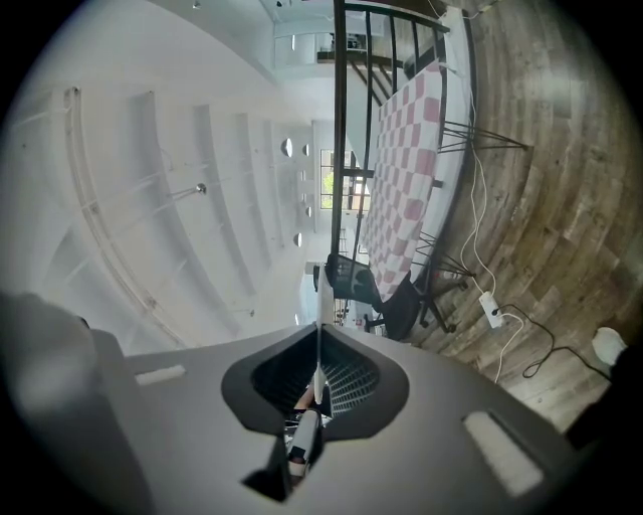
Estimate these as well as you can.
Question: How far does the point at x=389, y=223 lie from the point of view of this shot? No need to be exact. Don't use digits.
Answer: Seven hundred forty-two millimetres.

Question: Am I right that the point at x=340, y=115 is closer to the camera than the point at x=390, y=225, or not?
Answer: No.

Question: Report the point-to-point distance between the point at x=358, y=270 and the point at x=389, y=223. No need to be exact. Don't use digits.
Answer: Seven hundred twelve millimetres.

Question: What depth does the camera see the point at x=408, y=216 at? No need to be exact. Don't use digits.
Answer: Five hundred sixty-one millimetres.

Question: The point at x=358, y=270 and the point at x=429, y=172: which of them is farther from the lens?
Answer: The point at x=358, y=270.

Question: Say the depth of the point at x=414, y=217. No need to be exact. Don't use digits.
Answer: Five hundred fifty-two millimetres.

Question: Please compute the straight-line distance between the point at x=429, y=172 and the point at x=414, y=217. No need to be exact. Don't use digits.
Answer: One hundred eighty-three millimetres.

